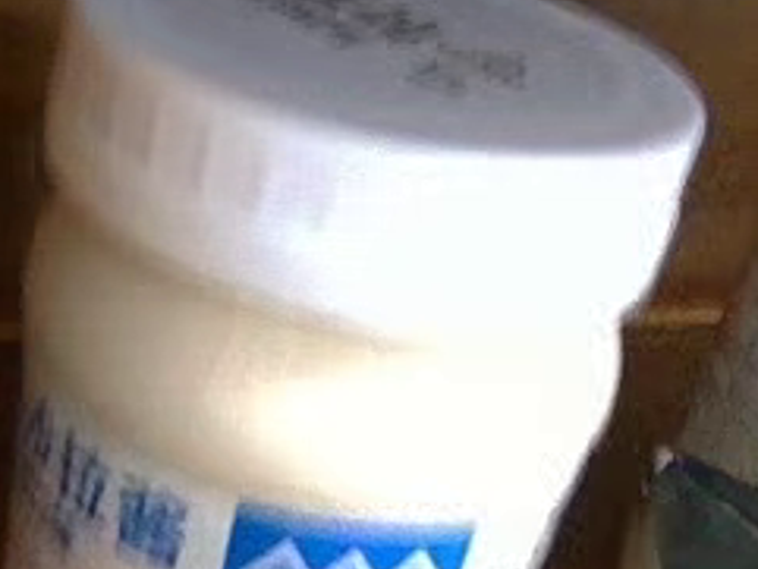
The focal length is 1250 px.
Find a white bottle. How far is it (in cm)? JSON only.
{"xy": [350, 240], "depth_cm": 9.2}
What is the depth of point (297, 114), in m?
0.092
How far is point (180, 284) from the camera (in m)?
0.099
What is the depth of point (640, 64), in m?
0.121
